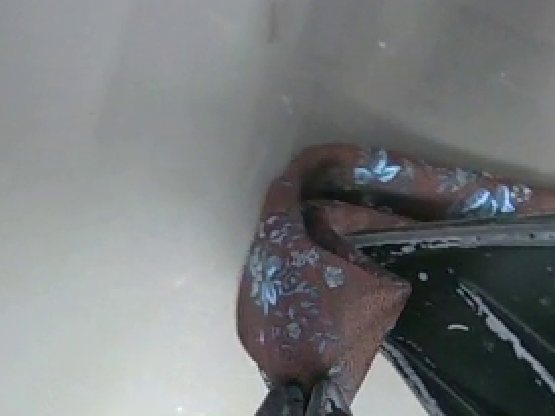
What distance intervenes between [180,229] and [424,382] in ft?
0.239

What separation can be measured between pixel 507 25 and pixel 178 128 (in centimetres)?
8.6

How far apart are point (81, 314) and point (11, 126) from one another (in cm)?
5.0

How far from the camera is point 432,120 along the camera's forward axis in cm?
20.5

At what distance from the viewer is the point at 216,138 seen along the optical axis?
0.191m

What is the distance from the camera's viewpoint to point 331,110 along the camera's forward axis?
197 millimetres

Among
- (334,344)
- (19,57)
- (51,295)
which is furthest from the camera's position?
(51,295)

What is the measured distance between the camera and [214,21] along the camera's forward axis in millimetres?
181

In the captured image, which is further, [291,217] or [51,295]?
[51,295]

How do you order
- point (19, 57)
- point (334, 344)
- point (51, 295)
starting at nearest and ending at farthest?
point (334, 344)
point (19, 57)
point (51, 295)

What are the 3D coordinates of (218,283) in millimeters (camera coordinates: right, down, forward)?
(-15, 20, 206)

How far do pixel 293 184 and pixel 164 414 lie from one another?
7.7 cm

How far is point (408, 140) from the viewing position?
206 mm

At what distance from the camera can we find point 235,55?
18.5 cm

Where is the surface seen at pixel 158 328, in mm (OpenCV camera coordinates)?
(-31, 32, 206)

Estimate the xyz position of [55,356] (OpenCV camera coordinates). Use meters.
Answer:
(-0.057, 0.038, 0.201)

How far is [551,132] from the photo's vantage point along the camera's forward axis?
217mm

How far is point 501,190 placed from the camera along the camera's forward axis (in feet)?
0.705

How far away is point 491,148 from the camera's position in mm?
213

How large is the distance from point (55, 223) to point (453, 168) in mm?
102

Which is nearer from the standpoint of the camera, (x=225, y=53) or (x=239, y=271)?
(x=225, y=53)

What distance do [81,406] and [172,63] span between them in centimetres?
9.4
